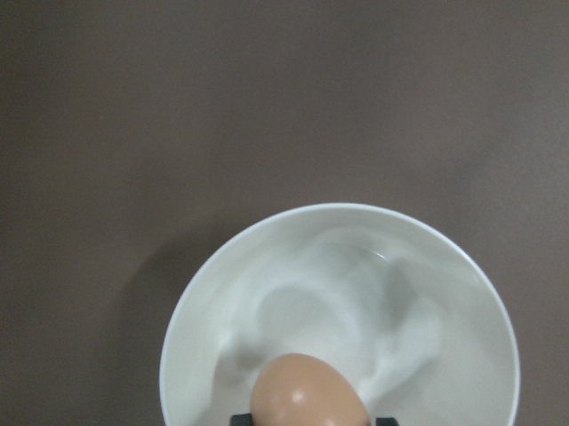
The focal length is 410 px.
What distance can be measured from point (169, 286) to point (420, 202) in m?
0.117

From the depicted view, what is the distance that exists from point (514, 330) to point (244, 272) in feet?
0.394

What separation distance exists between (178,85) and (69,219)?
0.077m

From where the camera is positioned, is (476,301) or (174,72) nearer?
(476,301)

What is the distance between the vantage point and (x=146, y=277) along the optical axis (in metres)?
0.185

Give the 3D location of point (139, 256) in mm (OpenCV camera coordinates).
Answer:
(-65, 19, 185)

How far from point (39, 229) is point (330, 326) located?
0.137 meters

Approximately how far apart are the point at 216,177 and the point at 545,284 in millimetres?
151

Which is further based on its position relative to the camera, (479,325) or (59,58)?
(59,58)

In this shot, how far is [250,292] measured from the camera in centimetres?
17.6

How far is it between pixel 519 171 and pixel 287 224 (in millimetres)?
105

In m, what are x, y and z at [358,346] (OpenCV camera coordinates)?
(0.032, 0.057, 0.178)

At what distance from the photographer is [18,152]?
18.6cm

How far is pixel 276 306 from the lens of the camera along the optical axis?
17.8 cm

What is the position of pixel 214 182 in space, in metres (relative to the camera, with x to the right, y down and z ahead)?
(-0.031, -0.015, 0.183)

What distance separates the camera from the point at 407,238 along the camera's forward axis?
158 millimetres

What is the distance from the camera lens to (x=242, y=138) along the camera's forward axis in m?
0.182

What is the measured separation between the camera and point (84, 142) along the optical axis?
18.5 centimetres

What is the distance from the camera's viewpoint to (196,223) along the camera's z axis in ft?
0.603

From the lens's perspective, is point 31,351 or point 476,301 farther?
point 31,351

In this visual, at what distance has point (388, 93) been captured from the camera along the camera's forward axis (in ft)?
0.588
